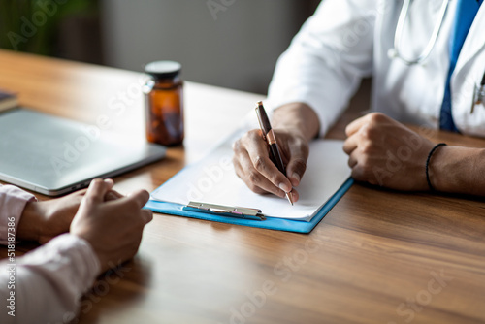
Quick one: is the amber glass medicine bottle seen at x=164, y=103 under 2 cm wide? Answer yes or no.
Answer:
No
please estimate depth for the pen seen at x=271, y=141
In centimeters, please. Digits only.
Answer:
107.5
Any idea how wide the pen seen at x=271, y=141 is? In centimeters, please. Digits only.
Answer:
1.1
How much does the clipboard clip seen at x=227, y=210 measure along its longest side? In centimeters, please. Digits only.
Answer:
9.3
